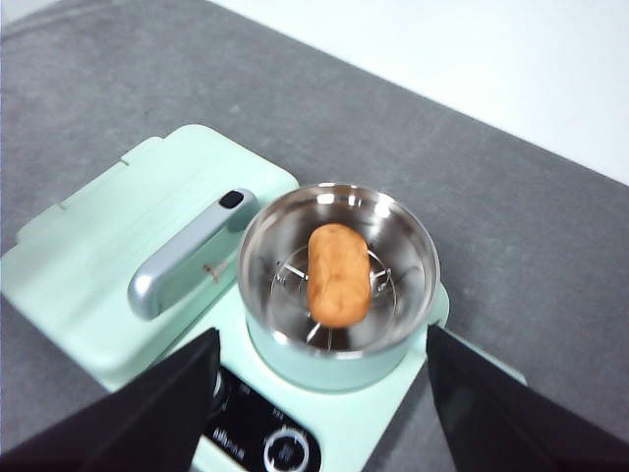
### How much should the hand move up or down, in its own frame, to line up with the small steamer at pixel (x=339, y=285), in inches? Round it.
3 inches down

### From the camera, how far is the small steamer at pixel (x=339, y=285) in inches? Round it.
approximately 13 inches

